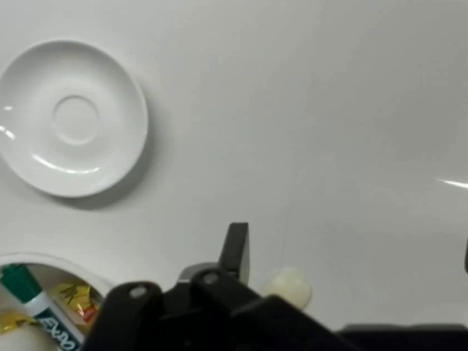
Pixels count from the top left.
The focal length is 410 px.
will need to grip the flatter white saucer, how wide is it
Report lengths in metres. A rough figure will do.
Answer: 0.12 m
How distant is the flatter white saucer at (73, 120) from the green marker at (48, 313), in metres? A rough figure will do.
Answer: 0.15 m
So how far away from us is the flatter white saucer in this picture, in metres? A rough figure will do.
Answer: 0.34 m
